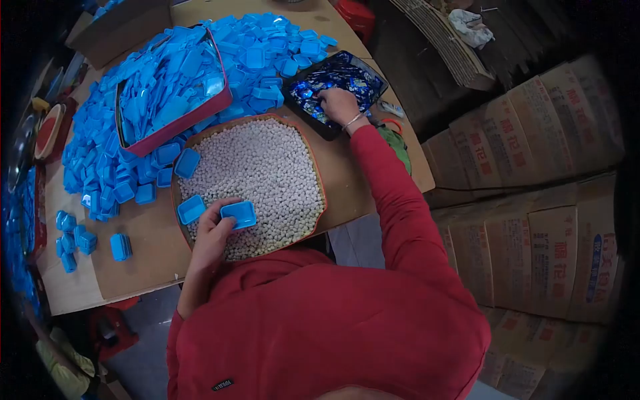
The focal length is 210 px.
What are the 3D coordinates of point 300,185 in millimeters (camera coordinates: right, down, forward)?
(-38, -45, 419)

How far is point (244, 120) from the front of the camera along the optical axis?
40.4 centimetres

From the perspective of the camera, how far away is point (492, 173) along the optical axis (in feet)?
2.690

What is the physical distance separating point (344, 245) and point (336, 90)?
998 millimetres

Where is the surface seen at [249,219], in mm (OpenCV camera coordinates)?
(-122, 21, 343)

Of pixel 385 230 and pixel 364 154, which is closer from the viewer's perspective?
pixel 385 230

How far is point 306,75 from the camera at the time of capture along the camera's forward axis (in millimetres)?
488

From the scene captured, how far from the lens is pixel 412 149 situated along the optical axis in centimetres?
55.3

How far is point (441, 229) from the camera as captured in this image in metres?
0.982

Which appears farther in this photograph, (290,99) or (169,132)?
(290,99)

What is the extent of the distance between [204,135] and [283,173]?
0.201 m

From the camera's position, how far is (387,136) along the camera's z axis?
52.4 cm

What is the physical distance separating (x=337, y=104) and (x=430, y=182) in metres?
0.372

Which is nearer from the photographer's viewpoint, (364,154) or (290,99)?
(364,154)

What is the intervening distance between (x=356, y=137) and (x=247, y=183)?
0.236 meters

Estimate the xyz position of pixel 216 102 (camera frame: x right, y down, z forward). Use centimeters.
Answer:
(-18.9, -19.4, 30.9)

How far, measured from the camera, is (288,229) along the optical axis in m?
0.396

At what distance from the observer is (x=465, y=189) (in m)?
1.082

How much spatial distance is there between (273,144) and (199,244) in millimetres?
251

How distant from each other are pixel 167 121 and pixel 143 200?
0.650ft

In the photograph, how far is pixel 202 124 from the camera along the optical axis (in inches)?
14.07
